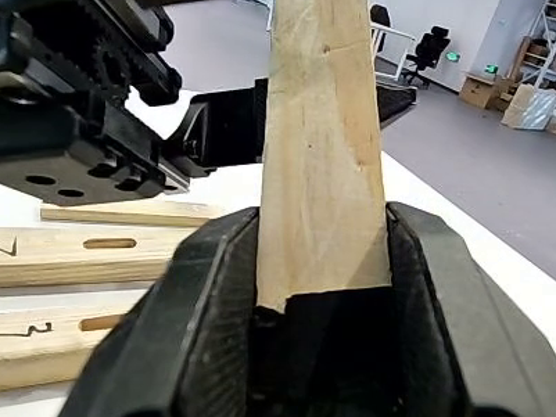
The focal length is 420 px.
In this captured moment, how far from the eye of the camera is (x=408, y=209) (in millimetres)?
86

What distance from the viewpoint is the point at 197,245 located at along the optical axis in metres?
0.075

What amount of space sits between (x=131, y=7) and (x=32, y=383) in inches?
7.13

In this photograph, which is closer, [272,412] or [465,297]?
[465,297]

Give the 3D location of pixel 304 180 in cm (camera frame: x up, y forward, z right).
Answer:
(0.6, 9.4, 0.6)

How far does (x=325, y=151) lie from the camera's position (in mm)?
96

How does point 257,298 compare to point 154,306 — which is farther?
point 257,298

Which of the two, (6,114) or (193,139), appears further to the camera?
(193,139)

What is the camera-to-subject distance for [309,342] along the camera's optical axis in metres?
0.083

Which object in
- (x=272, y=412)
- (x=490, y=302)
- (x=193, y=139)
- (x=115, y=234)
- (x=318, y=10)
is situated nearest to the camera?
(x=490, y=302)

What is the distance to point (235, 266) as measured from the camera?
7.4cm

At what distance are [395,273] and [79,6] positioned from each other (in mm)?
112

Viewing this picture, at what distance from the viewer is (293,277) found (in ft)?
0.286

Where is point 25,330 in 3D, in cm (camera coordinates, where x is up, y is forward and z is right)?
(-5.9, 22.1, -12.3)

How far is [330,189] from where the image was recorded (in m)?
0.093

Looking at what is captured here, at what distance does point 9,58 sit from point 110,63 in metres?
0.045

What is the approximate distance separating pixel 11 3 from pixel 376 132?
0.078 m

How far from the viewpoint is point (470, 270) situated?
0.065 meters

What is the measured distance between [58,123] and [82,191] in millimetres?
34

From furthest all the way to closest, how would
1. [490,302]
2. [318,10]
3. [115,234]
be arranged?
[115,234], [318,10], [490,302]

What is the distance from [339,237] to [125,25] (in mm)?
109

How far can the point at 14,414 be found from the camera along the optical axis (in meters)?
0.208

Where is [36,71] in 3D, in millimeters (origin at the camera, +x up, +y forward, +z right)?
(32, 102, -56)
